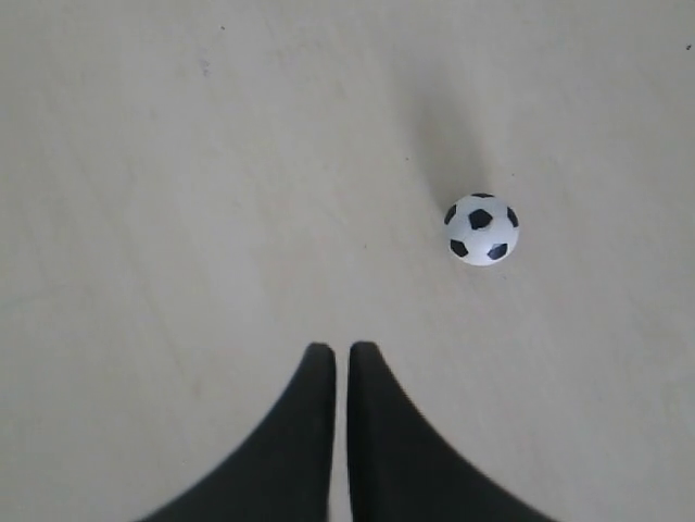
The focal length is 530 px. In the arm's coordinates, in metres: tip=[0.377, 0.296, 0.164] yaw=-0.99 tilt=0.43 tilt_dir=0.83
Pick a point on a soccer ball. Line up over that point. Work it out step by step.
Soccer ball: pixel (481, 223)
Spot straight below the gripper: (372, 317)
Gap right in the picture ≈ 0.050 m
Gap up in the picture ≈ 0.047 m
Picture right, in the arm's axes = (cos(yaw), sin(yaw)) = (cos(-0.99), sin(-0.99)) = (0.549, -0.836)
Picture up, in the arm's axes = (-sin(yaw), cos(yaw)) = (0.836, 0.549)
Move = gap right × picture right + gap up × picture up = 0.050 × (0.549, -0.836) + 0.047 × (0.836, 0.549) = (0.067, -0.016) m
Target = tip + move = (0.377, 0.296) + (0.067, -0.016) = (0.444, 0.280) m
Length of the move = √(0.067² + (-0.016)²) = 0.069 m
Lined up before the move (within 0.02 m)? 0.069 ≥ 0.02, so no
